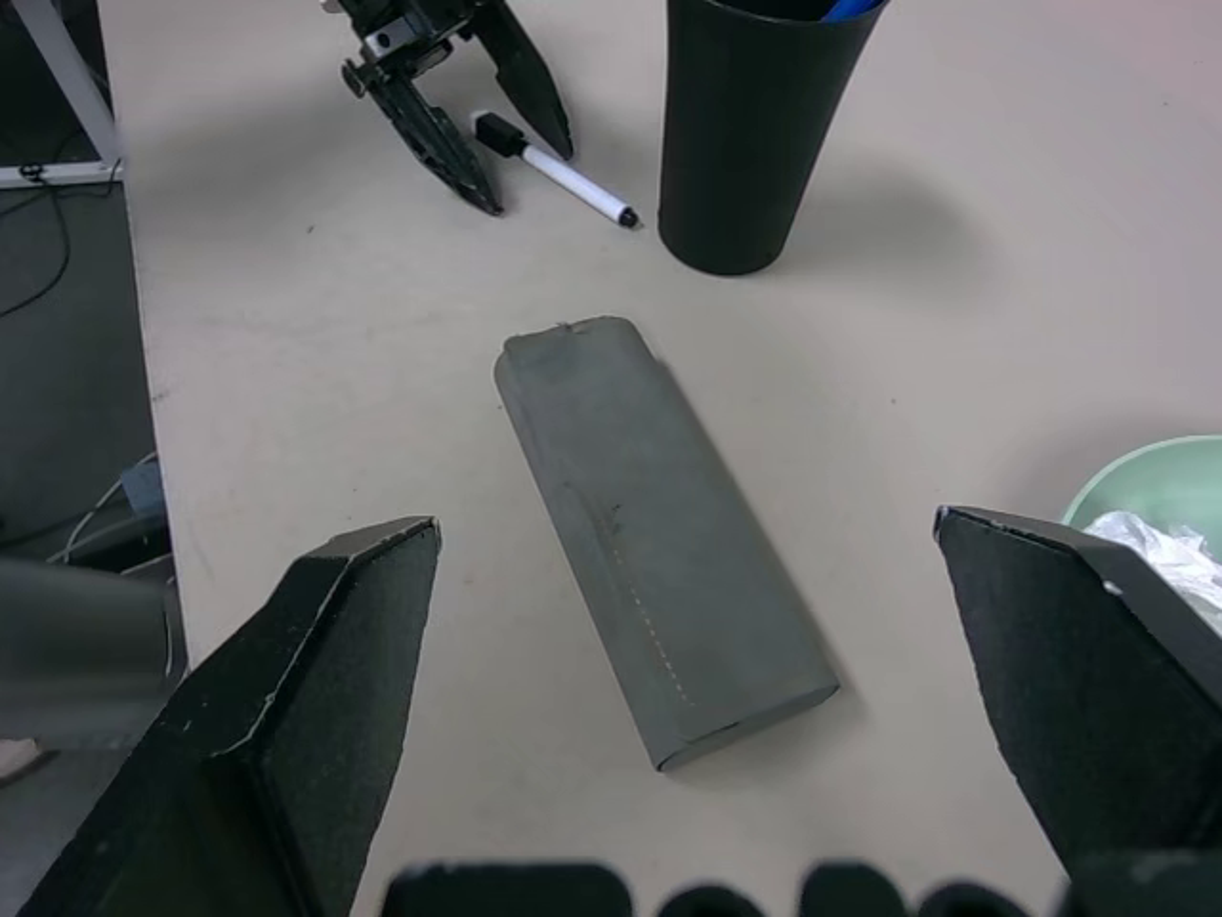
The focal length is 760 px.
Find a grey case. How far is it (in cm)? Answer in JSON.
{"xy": [707, 631], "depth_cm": 21.7}
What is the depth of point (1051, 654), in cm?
7.8
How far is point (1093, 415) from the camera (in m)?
0.298
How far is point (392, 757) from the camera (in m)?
0.085
